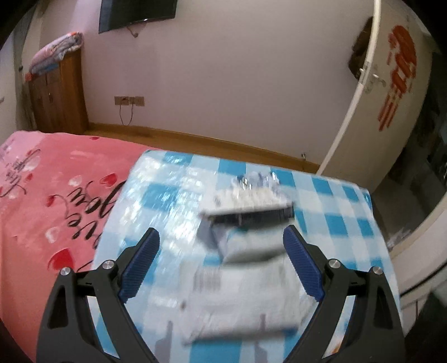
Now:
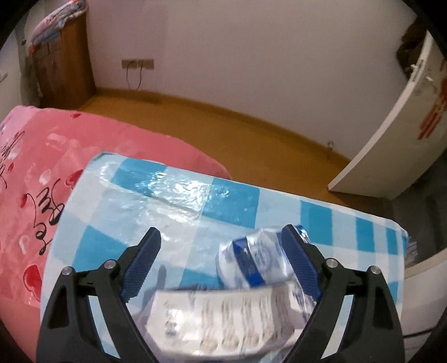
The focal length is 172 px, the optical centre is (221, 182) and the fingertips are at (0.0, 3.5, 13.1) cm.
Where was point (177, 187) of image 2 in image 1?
[202, 175]
